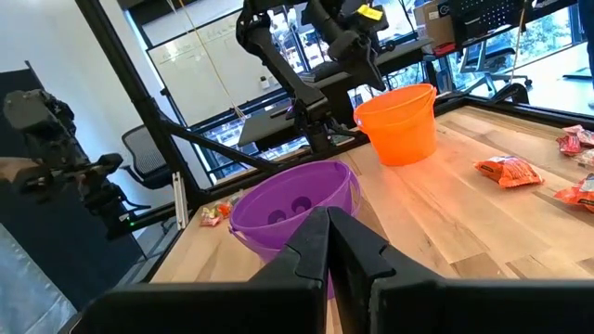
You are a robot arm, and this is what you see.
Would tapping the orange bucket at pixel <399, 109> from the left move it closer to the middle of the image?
No.
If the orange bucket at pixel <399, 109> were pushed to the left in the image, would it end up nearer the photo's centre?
Yes.
